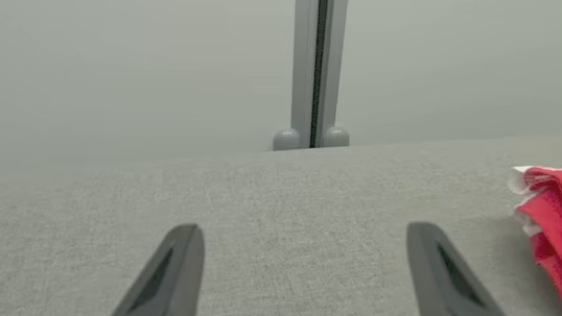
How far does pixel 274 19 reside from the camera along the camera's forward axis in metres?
0.664

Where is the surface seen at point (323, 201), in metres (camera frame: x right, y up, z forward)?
(0.027, -0.028, 0.323)

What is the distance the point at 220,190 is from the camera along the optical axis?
0.339m

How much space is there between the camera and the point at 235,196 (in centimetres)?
33.0

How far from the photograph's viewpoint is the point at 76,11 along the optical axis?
617mm

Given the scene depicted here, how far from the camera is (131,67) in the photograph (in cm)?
65.7

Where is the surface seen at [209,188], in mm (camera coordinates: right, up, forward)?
(-46, -20, 342)

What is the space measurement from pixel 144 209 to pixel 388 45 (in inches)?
19.34

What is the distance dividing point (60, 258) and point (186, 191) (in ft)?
0.305

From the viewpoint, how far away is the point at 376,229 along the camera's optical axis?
0.950 ft

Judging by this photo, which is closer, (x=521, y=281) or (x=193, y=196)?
(x=521, y=281)

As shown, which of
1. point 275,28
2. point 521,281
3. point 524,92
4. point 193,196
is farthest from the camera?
point 524,92

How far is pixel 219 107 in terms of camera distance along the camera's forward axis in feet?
2.306

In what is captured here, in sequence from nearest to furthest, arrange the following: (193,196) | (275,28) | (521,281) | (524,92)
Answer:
(521,281), (193,196), (275,28), (524,92)

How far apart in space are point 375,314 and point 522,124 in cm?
68.3

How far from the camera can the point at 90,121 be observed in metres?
0.679

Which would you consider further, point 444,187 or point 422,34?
point 422,34

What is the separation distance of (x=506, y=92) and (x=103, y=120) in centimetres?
57.7

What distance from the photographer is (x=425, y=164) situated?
38.2 cm

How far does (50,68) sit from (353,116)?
1.302 ft

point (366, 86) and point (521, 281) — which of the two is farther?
point (366, 86)

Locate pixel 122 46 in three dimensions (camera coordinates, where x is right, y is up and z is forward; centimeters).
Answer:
(-18.8, 13.3, 64.5)

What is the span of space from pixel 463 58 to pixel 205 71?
0.362 meters
